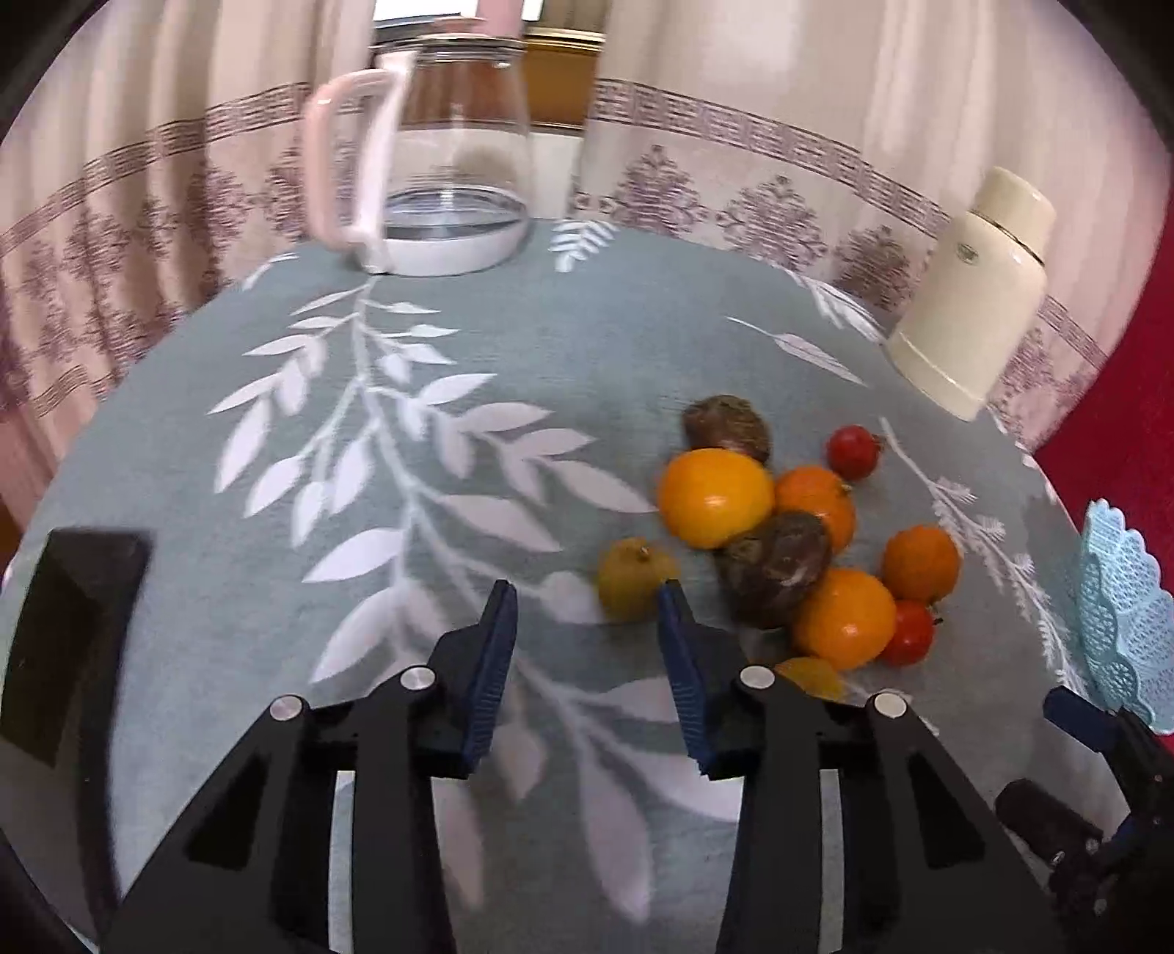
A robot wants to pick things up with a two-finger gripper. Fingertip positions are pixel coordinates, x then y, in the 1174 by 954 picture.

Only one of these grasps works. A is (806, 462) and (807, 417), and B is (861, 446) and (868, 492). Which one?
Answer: B

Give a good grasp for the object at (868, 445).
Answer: [[813, 437], [882, 472]]

